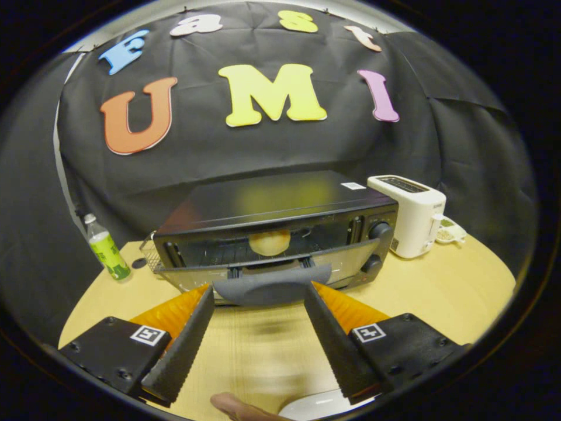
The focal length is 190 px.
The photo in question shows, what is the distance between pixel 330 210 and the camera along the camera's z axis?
0.723 ft

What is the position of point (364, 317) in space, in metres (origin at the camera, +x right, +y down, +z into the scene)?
(0.052, 0.071, 0.088)

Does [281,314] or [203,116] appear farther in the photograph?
[203,116]

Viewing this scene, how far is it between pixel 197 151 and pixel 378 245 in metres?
0.545

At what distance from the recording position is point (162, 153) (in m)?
0.489

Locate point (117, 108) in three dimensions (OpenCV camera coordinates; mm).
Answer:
(-558, -438, 390)

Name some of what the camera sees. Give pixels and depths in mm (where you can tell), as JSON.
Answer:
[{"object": "table", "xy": [440, 292]}, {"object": "oven", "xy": [277, 234], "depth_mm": 216}, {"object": "door handle", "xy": [270, 287]}, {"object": "white plate", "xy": [318, 407]}]

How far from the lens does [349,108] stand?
0.585 meters

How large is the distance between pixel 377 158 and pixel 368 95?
0.310 m

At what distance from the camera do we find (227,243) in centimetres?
41.1

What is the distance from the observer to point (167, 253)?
200 mm

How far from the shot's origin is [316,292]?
0.423 ft

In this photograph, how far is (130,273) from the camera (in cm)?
34.6

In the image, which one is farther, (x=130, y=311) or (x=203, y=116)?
(x=203, y=116)

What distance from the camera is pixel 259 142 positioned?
1.829ft

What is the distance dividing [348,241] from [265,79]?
0.643 meters

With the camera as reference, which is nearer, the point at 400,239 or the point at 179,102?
the point at 400,239

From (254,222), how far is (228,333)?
0.214 meters
